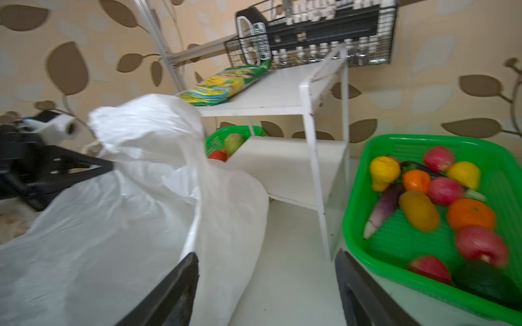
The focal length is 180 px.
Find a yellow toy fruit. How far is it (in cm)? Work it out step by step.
Location: (385, 168)
Edges: (385, 156), (385, 189)
Size in pixels = 189 - 156 = 33 px
True size ~ 7.8 cm
Depth = focal length * true size / size in pixels = 180 * 7.8 / 33 = 42.5 cm
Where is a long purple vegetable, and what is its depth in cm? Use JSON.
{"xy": [387, 205], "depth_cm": 41.7}
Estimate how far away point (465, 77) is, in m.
0.413
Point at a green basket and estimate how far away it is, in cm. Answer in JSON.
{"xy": [397, 243], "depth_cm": 38.2}
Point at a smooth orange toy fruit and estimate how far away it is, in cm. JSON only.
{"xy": [468, 212], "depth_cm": 34.3}
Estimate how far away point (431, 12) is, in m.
0.383
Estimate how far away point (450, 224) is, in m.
0.368
